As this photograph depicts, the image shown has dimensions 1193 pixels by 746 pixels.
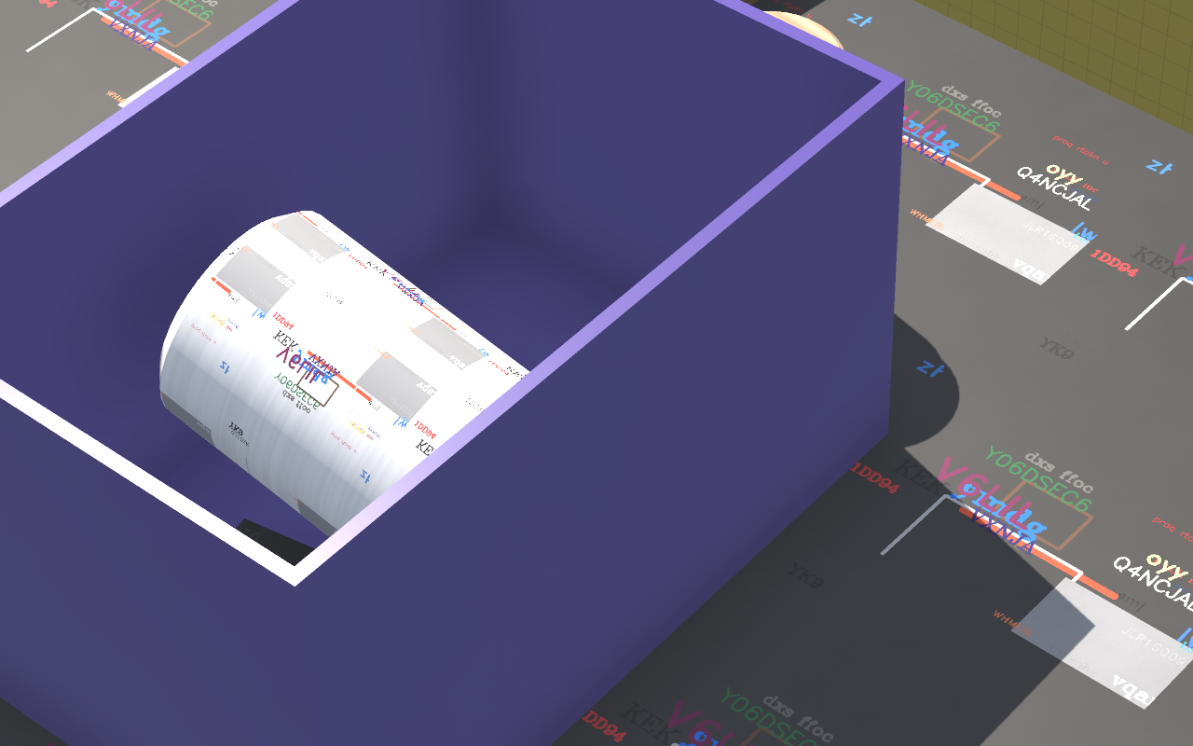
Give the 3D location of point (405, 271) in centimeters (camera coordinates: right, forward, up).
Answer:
(-7.5, 129.4, 4.0)

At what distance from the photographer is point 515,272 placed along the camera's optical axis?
130.6cm

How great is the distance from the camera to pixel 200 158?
3.803 feet

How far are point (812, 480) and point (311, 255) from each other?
0.692 feet

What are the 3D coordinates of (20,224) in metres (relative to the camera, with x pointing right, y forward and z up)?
(-0.192, 1.098, 0.050)

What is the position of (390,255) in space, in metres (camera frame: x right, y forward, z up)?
(-0.080, 1.280, 0.046)

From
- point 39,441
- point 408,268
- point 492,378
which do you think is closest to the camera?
point 39,441

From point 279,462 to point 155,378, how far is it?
0.339 ft

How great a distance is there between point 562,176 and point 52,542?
304 mm

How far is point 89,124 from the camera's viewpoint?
138.5 centimetres

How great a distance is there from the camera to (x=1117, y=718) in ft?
3.73

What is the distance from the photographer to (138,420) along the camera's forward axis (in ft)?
3.93

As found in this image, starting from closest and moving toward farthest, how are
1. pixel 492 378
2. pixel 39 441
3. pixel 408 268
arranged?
pixel 39 441
pixel 492 378
pixel 408 268

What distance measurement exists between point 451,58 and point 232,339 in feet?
0.63

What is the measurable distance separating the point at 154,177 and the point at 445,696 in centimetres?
21.8

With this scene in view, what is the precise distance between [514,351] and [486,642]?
22.9 cm

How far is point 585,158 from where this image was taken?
126.0 centimetres

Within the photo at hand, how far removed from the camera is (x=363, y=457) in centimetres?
109.2

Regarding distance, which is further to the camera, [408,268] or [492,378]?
[408,268]

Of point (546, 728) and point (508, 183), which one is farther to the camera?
point (508, 183)

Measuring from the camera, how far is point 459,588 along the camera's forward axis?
1036 millimetres

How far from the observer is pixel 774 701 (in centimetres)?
114.6

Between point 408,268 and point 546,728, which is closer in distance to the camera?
point 546,728
